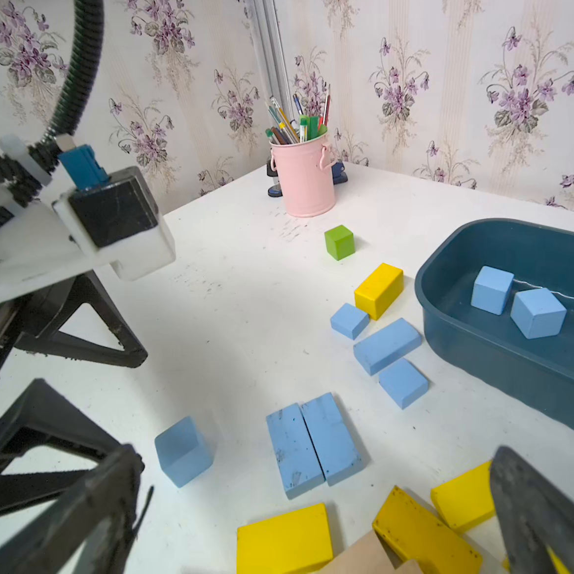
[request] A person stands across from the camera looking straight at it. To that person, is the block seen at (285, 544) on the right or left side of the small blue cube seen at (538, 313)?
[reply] right
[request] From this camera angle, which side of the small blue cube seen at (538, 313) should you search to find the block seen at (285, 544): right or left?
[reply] left
